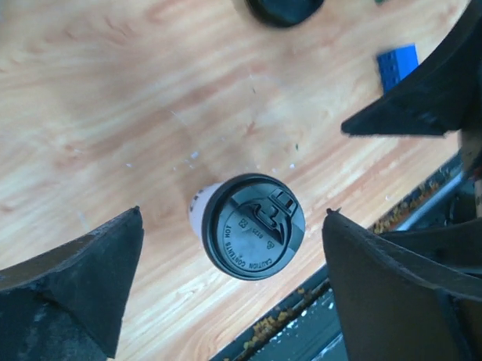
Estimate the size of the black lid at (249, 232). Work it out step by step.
True size ≈ 8.5 cm
Edges: (229, 273), (276, 179)
Size in the image = √((276 − 229)² + (273 − 179)²) = 105 px
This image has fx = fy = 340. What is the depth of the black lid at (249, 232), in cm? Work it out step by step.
Depth = focal length × true size ÷ size in the image = 340 × 8.5 ÷ 105 = 27.5 cm
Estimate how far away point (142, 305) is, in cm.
35.6
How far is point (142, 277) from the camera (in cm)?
35.5
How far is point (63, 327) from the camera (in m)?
0.08
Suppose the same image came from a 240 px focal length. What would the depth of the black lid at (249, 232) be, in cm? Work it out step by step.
Depth = focal length × true size ÷ size in the image = 240 × 8.5 ÷ 105 = 19.4 cm
